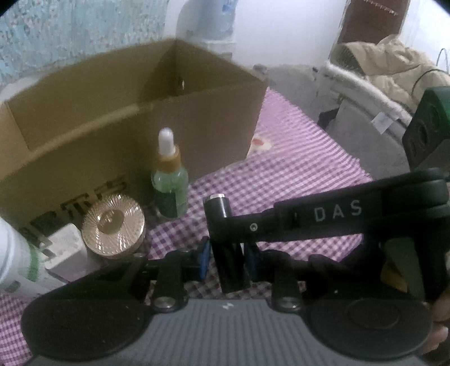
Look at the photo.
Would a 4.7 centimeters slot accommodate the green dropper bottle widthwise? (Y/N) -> Y
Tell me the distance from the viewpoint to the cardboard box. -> Depth: 11.5 centimeters.
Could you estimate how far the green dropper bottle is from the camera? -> Around 17.2 centimeters.
